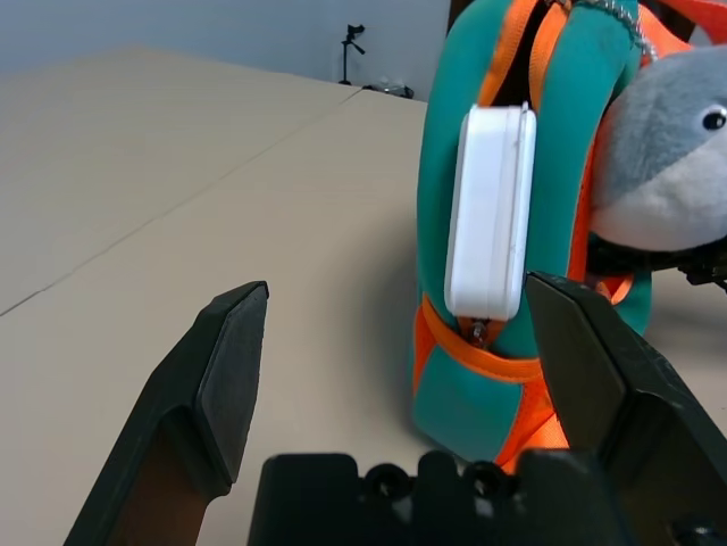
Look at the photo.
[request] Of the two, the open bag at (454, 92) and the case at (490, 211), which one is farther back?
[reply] Of the open bag at (454, 92) and the case at (490, 211), the one with the larger depth is the open bag.
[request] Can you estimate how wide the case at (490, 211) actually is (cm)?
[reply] To grasp the case at (490, 211), the gripper must open about 3.0 cm.
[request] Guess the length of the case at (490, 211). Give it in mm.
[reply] The estimate for the length of the case at (490, 211) is 87 mm.
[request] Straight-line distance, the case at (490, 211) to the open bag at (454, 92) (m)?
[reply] A straight line from the case at (490, 211) to the open bag at (454, 92) would be 0.065 m long.
